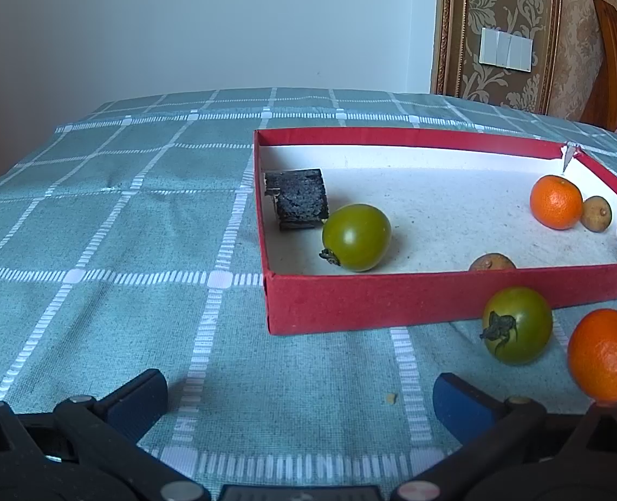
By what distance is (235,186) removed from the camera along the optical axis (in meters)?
0.308

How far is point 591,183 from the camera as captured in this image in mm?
324

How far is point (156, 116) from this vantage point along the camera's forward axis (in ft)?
1.547

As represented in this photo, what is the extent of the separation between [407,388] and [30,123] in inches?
35.06

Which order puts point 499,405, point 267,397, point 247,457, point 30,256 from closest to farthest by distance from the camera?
point 499,405
point 247,457
point 267,397
point 30,256

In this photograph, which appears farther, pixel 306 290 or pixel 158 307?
pixel 158 307

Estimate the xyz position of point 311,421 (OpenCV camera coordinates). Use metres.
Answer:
(0.001, 0.064, 0.142)

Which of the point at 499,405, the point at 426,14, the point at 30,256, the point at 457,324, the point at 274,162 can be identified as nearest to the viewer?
the point at 499,405

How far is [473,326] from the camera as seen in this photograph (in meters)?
0.185

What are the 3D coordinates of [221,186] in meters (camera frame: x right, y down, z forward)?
(-0.067, -0.050, 0.308)

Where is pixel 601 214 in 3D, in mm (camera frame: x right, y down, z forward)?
(231, -32, 257)

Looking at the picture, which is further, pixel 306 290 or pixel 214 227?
pixel 214 227

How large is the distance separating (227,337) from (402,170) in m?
0.215

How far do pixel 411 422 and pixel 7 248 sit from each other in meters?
0.283

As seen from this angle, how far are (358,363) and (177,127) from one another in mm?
379

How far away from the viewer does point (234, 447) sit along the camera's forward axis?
13.2 centimetres

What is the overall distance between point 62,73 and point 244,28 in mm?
387

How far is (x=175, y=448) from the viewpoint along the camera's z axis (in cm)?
12.9

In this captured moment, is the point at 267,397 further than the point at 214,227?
No

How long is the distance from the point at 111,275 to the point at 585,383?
25.1cm

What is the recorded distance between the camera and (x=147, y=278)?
212 millimetres

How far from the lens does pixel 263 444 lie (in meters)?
0.133

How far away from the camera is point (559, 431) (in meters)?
0.079
